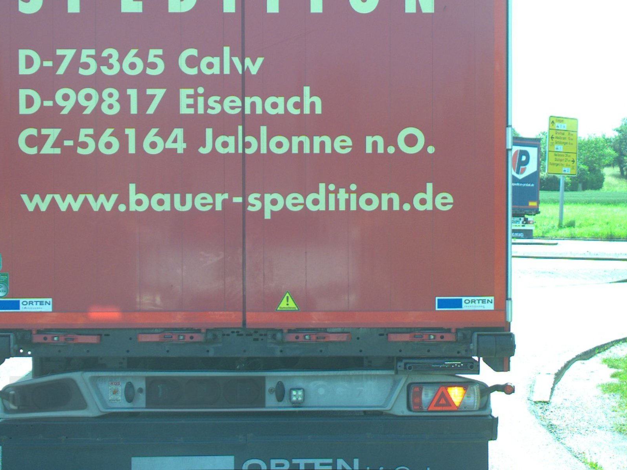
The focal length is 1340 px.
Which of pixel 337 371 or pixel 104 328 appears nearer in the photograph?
pixel 104 328

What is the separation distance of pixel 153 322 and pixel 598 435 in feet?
14.3

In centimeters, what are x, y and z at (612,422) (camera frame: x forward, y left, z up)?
(1029, -228, -142)

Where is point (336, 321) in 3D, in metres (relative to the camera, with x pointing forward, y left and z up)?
(6.31, -0.11, -0.40)

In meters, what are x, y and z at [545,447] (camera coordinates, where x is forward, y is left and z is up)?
(8.65, -1.49, -1.36)

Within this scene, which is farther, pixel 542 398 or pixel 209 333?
pixel 542 398

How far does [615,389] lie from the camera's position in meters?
11.5

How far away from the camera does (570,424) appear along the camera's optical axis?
9882 mm

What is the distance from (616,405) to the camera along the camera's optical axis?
11.0m

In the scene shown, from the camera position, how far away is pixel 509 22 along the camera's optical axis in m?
6.29

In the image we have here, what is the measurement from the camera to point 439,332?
20.9 feet

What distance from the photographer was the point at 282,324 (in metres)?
6.31

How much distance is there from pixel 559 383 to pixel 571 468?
3.34 metres

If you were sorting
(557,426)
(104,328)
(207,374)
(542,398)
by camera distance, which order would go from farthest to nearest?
1. (542,398)
2. (557,426)
3. (207,374)
4. (104,328)

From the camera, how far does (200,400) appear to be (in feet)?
21.7

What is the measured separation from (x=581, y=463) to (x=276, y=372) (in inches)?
77.2

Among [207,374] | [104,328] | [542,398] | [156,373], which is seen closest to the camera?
[104,328]

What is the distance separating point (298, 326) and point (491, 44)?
1596mm

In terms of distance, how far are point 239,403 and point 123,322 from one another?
0.71 metres

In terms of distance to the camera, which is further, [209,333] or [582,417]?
[582,417]

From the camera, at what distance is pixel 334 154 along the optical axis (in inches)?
256

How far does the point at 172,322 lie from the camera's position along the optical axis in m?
6.27

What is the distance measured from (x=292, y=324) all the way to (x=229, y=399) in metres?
0.52
